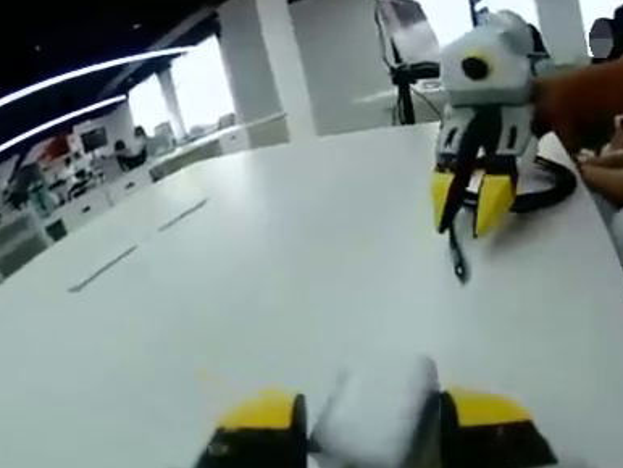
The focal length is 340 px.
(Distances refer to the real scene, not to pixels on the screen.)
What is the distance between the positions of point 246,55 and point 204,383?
4926 millimetres

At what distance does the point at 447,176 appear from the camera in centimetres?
25.2

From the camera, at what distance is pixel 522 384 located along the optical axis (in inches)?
4.47

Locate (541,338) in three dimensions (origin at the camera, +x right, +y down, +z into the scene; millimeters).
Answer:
(109, 51, 131)

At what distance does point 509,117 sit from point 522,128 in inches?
0.60

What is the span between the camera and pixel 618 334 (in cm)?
10.8

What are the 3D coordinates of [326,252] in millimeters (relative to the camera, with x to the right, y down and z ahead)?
(13, 15, 280)

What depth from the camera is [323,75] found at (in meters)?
5.178

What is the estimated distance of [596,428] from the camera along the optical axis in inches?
3.07

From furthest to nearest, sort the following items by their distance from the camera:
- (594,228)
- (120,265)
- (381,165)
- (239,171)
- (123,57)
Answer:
(123,57), (239,171), (381,165), (120,265), (594,228)

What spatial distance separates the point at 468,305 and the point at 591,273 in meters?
0.084

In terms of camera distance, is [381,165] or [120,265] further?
[381,165]

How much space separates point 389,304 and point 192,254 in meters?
0.248

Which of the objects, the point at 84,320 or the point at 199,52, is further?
the point at 199,52

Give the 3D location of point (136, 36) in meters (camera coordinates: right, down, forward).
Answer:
(-2.854, -2.992, 4.099)

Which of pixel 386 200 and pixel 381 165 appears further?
pixel 381 165

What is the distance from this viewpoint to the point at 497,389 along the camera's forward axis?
0.385 feet

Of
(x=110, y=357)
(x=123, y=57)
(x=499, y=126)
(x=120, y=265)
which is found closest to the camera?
(x=110, y=357)

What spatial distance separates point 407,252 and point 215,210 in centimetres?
34.5

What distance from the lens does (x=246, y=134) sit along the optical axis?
11.535ft

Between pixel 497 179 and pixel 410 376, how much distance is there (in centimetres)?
18.6

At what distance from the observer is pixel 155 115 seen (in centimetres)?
605.8

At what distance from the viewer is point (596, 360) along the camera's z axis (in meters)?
0.104
